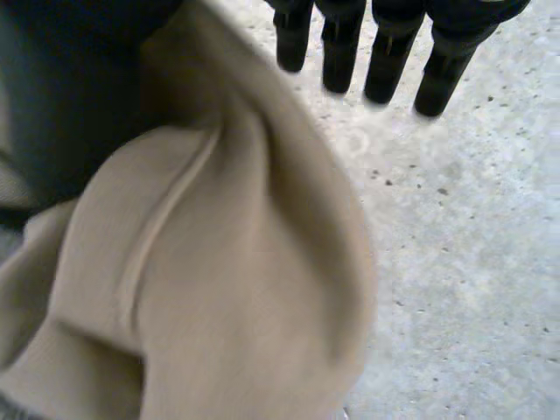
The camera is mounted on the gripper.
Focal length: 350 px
Estimate the distance between the camera and point (x=444, y=360).
(1) 9 in (2) 19 in (3) 4 in
Answer: (2) 19 in
Work out how far point (x=455, y=120) is from the camera's viewpoint.
(1) 66 in (2) 35 in (3) 19 in (4) 123 in
Answer: (3) 19 in
please estimate depth for point (x=503, y=227)
(1) 9 in (2) 18 in
Answer: (2) 18 in
Guess how far point (x=382, y=334) is from the lens.
(1) 19 in (2) 32 in (3) 11 in (4) 54 in
Answer: (1) 19 in
